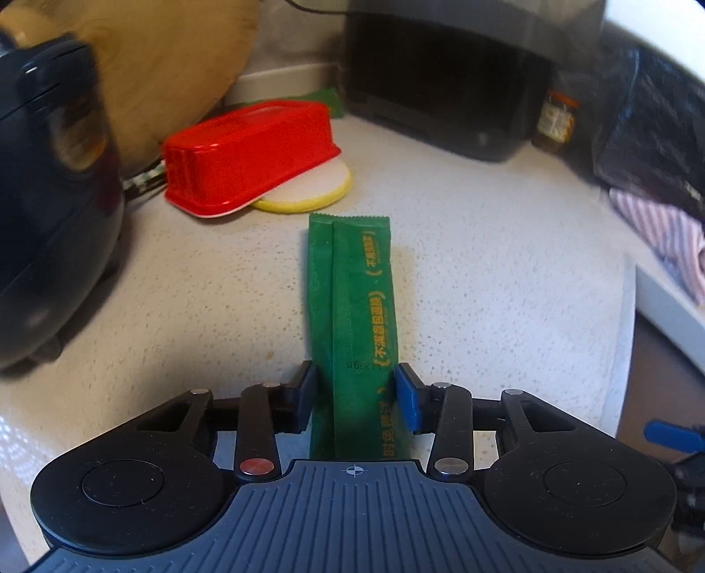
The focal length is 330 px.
Relative to the camera, is the yellow-rimmed disc near 309,187 nearer than the long green sachet near 359,318? Write 1 for yes and 0 for no.
Answer: 0
Compute the depth of the speckled countertop near 485,273 in camera coordinates. Use cm. Number only.
Answer: 25.0
Tell me the distance from the viewpoint to the spot at 490,240. Use cm. Number only.
Answer: 27.9
